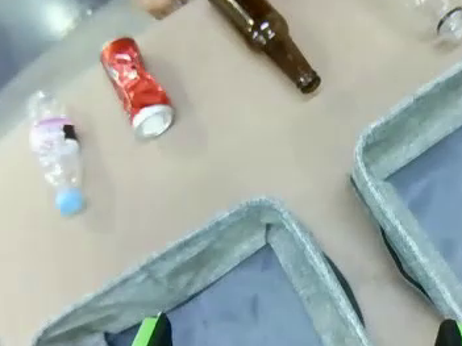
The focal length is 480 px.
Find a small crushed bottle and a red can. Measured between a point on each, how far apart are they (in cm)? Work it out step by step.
Small crushed bottle: pixel (53, 137), depth ≈ 49.7 cm
Red can: pixel (146, 104), depth ≈ 48.4 cm
Gap across the image ≈ 11.6 cm
Depth gap = 49.7 - 48.4 = 1.3 cm
Total distance = √(gap across the image² + depth gap²) = √(11.6² + 1.3²) = 11.7 cm
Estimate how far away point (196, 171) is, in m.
0.48
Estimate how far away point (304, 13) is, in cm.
52.5
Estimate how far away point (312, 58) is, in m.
0.51
